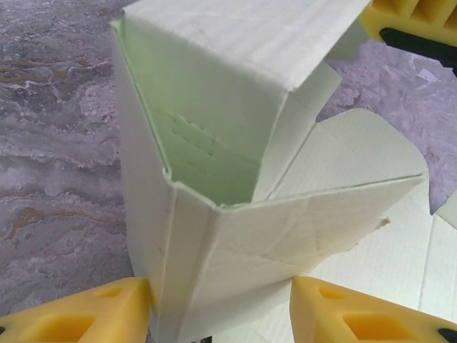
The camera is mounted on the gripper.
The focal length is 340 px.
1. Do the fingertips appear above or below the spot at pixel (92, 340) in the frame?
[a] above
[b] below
[a]
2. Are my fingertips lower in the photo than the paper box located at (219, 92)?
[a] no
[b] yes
[b]
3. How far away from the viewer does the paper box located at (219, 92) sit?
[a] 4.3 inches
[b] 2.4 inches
[b]
